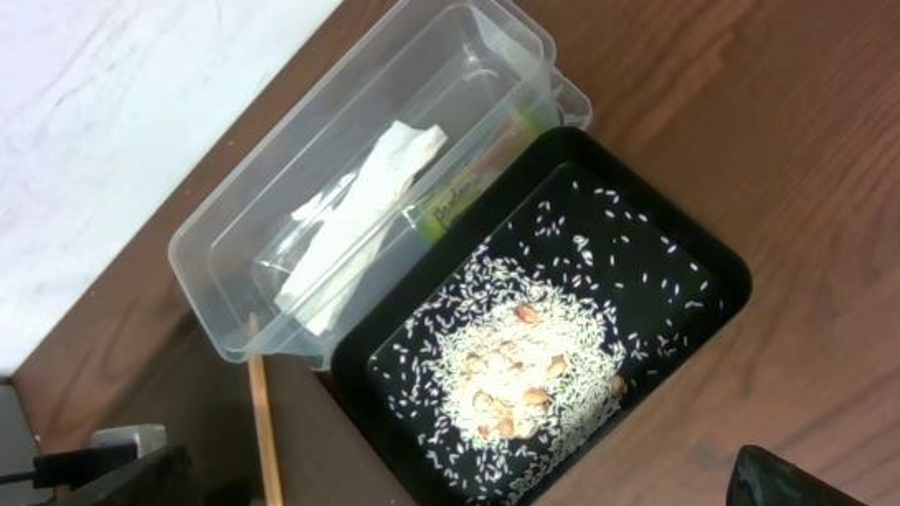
In a left-to-right scan of the image, is the black tray seen at <669, 250> met before or after the midpoint?
after
Which side of the photo is the black tray seen at <669, 250> not on, right or left?
left
